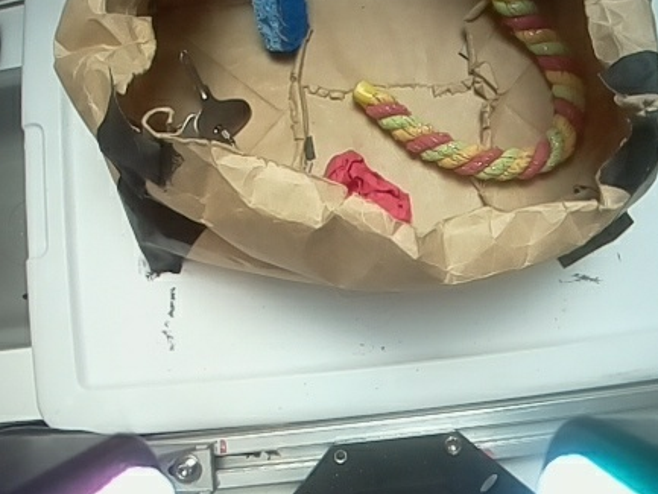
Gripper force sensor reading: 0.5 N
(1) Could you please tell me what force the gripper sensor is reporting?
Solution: 0.5 N
(2) What is the true 3D distance from pixel column 265, row 447 to the brown paper bowl located at column 380, row 243, in centimetres?
Solution: 16.4 centimetres.
(3) Has pixel column 196, row 196 got more than 10 centimetres of space between it and the camera?
Solution: Yes.
(4) is the camera less than 29 centimetres away from the brown paper bowl located at column 380, row 243
Solution: Yes.
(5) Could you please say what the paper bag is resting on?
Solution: The paper bag is resting on a white surface.
(6) Camera distance of pixel column 462, row 75, in centimetres?
Solution: 30.7 centimetres.
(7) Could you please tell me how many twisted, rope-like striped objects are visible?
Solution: Just one.
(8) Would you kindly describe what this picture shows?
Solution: An open brown paper bag with black patches sits on a white surface, holding a multicoloured twisted rope-like object, a crumpled red piece, a blue item and a dark shiny object.
